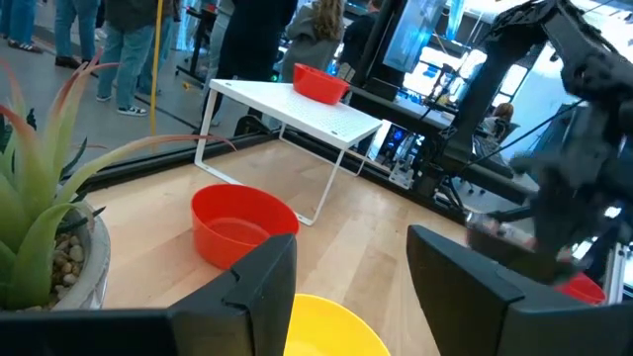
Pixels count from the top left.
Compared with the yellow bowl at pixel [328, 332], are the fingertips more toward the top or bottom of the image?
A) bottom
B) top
B)
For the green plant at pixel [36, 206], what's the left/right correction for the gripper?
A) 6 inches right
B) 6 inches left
B)
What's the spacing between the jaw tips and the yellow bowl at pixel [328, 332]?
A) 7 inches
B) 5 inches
A)
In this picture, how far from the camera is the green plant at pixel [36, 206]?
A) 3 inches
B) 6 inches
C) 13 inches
B)
